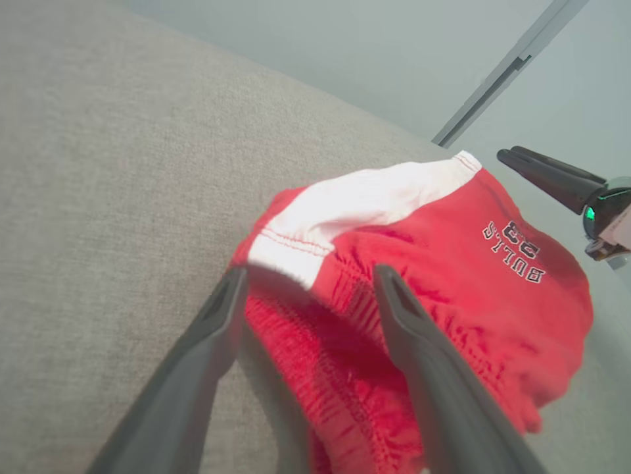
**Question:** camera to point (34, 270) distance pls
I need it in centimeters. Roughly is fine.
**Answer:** 10

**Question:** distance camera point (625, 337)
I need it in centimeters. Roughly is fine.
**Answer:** 37

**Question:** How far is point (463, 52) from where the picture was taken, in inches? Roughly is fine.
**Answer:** 26

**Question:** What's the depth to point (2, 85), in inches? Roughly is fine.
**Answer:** 6

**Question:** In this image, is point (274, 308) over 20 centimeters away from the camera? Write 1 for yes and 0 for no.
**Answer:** 0

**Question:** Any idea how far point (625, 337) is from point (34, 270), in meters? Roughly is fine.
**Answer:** 0.56

